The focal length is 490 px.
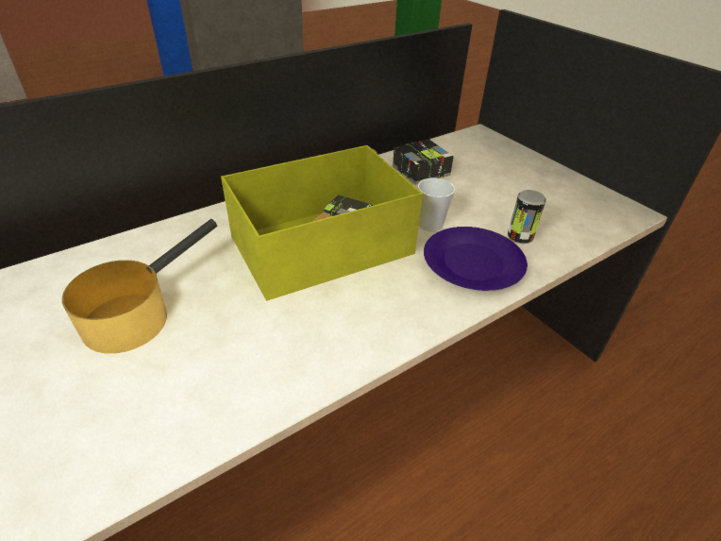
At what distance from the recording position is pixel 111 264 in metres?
0.994

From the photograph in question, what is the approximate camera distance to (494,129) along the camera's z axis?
5.739 feet

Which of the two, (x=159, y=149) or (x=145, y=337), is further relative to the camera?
(x=159, y=149)

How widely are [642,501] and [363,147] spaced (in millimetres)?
1233

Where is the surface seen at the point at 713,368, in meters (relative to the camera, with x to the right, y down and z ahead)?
(1.244, 0.345, 1.734)

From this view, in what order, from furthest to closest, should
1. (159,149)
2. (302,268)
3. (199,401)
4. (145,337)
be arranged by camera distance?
(159,149), (302,268), (145,337), (199,401)

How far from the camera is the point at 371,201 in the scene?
51.97 inches

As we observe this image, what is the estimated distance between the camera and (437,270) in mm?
1124

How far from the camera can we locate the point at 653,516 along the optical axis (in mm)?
1332

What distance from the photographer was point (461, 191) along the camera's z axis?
1.427 meters

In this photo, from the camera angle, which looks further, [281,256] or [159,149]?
[159,149]

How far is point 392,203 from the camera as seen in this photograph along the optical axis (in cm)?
105.9

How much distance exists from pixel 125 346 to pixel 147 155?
0.591 metres

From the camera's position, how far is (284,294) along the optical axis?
1067 millimetres

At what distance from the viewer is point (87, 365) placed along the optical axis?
0.907 meters

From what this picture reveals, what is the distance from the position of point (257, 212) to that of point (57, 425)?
2.042ft

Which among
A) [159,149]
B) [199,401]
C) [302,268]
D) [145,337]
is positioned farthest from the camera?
[159,149]

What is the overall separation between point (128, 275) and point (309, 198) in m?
0.472

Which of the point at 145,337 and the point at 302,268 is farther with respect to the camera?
the point at 302,268

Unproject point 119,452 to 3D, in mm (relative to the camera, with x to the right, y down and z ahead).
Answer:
(-386, 291, 779)

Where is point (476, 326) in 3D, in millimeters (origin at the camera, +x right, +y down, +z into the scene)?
(243, 117, 1031)

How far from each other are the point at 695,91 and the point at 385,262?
857mm

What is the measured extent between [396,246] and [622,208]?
27.59 inches
